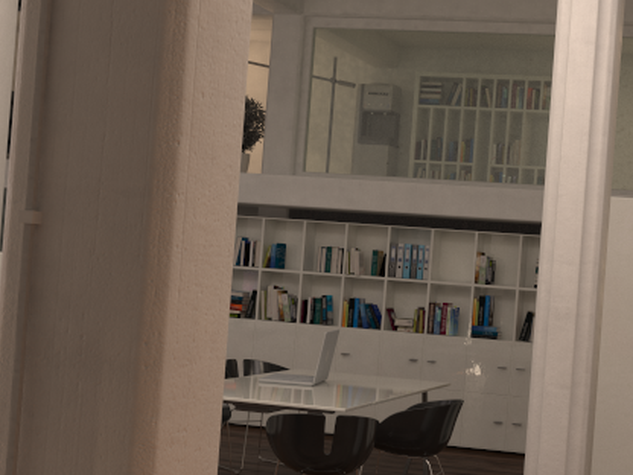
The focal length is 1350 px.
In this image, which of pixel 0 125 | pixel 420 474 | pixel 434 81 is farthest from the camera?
pixel 434 81

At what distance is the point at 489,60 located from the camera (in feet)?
52.3

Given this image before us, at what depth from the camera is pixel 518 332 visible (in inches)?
598

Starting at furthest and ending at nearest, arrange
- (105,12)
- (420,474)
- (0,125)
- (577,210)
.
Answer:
(420,474)
(0,125)
(577,210)
(105,12)

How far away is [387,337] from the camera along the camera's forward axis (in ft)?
51.1

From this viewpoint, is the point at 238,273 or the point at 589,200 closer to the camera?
the point at 589,200

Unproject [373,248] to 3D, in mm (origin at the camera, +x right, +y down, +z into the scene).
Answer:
(680, 136, 16047)

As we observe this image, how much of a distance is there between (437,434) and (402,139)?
6.50 metres

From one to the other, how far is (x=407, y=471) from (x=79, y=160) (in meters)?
10.2

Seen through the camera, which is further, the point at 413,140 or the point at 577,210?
the point at 413,140

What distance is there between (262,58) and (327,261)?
603cm

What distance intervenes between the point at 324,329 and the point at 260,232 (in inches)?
60.7

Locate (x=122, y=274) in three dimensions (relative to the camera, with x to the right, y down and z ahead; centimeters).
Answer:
(-42, 8, 301)

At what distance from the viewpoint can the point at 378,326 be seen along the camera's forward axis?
51.4 ft

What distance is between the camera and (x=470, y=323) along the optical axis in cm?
1524

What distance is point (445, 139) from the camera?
16103mm

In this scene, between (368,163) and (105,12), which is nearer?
(105,12)

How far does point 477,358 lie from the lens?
1519 centimetres

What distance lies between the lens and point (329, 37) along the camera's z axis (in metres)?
16.7

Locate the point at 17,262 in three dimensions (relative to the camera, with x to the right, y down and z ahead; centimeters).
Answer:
(-66, 6, 310)

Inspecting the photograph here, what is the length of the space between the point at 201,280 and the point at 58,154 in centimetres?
42

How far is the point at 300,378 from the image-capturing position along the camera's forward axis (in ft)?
39.4

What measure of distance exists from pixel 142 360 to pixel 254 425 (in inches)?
535
